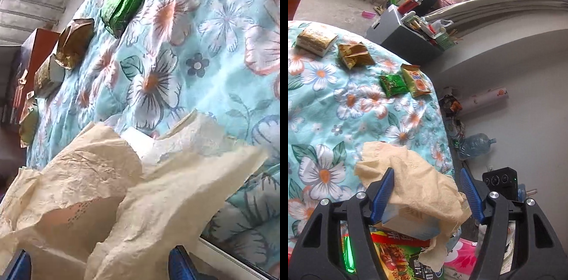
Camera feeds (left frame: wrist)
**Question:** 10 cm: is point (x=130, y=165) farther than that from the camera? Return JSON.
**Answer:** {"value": true}

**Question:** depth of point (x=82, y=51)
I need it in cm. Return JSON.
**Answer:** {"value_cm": 33.8}

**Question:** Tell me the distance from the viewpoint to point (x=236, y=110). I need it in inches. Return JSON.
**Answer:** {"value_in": 5.8}

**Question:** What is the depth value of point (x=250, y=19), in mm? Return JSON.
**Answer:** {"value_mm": 143}

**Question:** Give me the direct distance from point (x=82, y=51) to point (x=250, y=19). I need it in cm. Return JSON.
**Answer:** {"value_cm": 24.7}

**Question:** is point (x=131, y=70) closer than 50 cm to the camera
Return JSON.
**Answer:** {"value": true}

